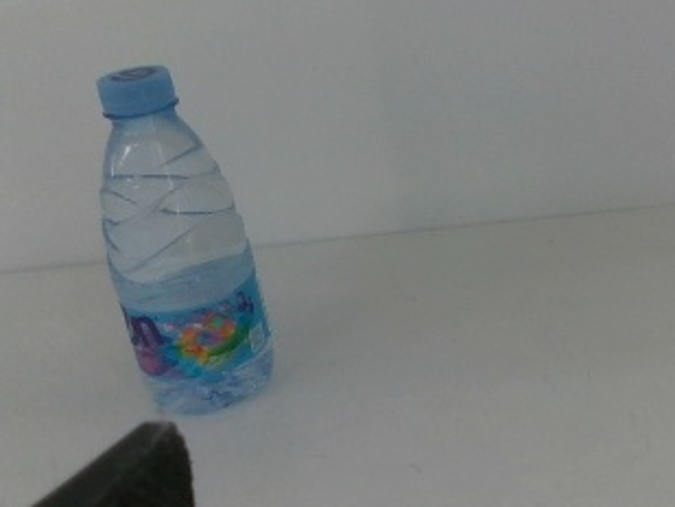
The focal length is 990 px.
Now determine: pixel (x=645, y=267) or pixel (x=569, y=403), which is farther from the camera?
Pixel (x=645, y=267)
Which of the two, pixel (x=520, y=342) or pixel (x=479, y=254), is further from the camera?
Pixel (x=479, y=254)
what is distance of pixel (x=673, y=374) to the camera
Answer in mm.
456mm
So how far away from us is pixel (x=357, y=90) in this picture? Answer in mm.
617mm
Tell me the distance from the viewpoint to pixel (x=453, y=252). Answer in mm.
604mm
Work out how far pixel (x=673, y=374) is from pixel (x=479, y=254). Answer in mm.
170mm
